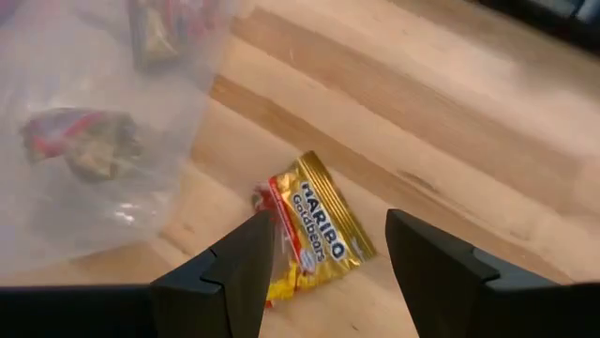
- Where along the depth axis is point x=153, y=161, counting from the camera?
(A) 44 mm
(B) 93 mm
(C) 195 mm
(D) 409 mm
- (C) 195 mm
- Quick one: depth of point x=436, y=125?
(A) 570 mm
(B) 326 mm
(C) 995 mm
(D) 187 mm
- (D) 187 mm
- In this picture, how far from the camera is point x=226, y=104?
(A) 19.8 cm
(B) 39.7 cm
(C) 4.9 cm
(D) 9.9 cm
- (A) 19.8 cm
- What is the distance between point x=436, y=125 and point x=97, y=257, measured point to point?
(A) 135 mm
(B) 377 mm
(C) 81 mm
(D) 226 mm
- (D) 226 mm
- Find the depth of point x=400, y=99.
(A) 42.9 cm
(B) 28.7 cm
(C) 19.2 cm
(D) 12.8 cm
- (C) 19.2 cm
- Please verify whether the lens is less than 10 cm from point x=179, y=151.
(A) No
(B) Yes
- (A) No
